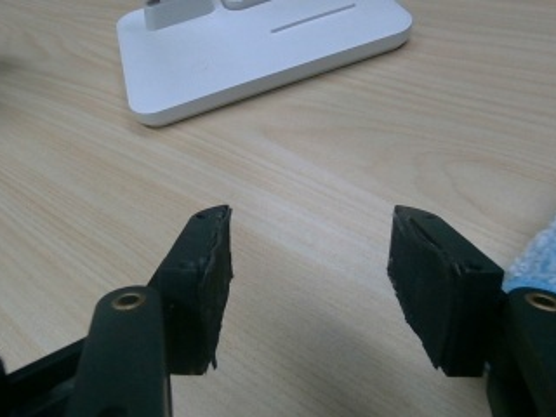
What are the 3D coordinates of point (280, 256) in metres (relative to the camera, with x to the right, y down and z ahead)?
(0.001, 0.019, 0.148)

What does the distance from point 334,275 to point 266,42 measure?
0.492 feet

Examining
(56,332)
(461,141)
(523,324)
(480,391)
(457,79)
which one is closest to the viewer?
(523,324)

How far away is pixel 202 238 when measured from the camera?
0.081 metres

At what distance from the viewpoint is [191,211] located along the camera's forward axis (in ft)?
0.554

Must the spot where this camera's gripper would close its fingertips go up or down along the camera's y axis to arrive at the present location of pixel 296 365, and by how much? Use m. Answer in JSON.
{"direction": "down", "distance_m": 0.045}

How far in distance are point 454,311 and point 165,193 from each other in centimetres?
14.0

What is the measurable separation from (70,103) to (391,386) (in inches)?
9.46

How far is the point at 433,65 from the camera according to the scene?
20.8 cm

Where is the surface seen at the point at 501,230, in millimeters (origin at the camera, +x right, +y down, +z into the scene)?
(84, 8, 141)

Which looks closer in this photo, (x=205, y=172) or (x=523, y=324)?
(x=523, y=324)

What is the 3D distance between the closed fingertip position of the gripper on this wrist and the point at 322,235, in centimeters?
4.0

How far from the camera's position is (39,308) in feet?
0.489

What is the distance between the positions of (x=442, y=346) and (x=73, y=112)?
24.1 cm

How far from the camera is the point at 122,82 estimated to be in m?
0.245

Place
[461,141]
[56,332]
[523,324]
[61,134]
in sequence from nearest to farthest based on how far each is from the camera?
[523,324] < [56,332] < [461,141] < [61,134]

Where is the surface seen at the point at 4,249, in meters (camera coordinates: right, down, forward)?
(-0.125, 0.019, 0.171)

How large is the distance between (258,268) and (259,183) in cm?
4.4

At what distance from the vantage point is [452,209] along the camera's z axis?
150 millimetres

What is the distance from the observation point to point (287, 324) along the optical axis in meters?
0.131

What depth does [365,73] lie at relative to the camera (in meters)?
0.212

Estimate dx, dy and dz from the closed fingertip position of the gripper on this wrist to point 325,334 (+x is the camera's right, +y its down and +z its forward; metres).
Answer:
(0.007, 0.036, 0.015)

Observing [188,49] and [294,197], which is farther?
[188,49]

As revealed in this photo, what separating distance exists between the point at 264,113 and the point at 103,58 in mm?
147

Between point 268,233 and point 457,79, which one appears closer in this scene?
point 268,233

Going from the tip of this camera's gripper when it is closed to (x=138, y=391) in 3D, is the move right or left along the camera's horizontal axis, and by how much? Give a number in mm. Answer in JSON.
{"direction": "left", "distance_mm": 26}

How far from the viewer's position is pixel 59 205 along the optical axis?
0.183 metres
